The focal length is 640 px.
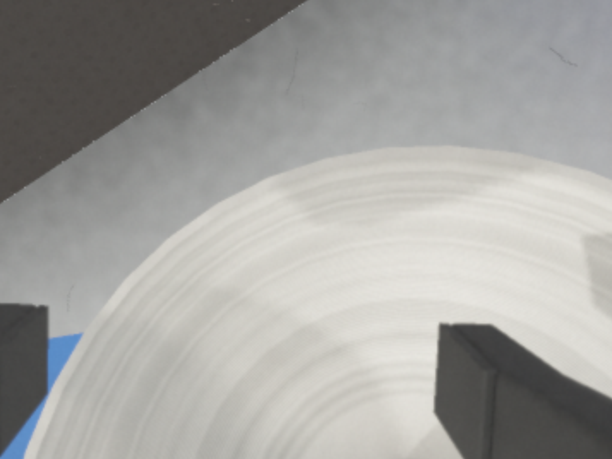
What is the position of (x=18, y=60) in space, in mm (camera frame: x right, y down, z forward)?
(-224, -131, 471)

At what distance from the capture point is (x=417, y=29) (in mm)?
236

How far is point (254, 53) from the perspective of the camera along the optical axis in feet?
0.811

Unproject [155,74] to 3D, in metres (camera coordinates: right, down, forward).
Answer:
(-0.136, -0.140, 0.562)

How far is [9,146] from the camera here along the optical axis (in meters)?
0.529

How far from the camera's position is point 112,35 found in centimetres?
50.3

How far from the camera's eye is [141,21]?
0.510m

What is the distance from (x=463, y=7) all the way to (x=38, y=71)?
1.228 feet

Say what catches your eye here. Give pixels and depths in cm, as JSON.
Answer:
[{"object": "bowl", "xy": [340, 357], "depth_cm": 18.5}]

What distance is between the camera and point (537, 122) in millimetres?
211

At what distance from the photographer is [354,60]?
236 millimetres

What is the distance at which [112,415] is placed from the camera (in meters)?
0.162
